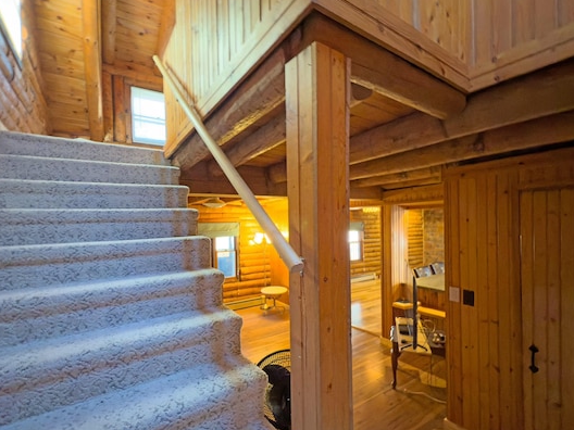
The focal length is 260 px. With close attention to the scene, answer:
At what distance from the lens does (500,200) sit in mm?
2308

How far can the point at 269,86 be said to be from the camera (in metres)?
1.15

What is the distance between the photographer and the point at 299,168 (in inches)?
35.5

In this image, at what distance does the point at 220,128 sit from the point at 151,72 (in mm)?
4403

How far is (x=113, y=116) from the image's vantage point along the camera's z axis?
4.60 m

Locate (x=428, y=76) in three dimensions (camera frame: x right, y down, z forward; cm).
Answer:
(64, -61, 122)

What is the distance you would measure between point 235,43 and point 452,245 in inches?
102

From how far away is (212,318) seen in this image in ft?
4.19

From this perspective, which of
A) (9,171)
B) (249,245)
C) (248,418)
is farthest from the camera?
(249,245)

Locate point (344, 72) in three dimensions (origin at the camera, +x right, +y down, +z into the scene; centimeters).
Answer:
(20, -49, 93)

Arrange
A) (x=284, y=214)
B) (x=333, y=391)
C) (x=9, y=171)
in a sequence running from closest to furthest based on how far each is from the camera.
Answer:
(x=333, y=391), (x=9, y=171), (x=284, y=214)

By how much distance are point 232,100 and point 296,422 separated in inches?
60.3

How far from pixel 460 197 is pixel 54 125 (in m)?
5.45

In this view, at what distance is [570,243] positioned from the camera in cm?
194

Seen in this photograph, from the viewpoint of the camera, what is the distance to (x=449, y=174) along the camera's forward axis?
8.72 ft

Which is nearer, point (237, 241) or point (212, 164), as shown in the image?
point (212, 164)

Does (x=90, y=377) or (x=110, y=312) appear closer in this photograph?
(x=90, y=377)

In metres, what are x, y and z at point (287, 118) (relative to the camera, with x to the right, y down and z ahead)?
(0.00, -0.34, 0.96)

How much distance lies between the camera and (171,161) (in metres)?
2.63

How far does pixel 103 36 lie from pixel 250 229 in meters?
4.72

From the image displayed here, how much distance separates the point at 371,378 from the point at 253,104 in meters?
3.83

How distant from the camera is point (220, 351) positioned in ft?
4.10

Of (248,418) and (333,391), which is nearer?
(333,391)
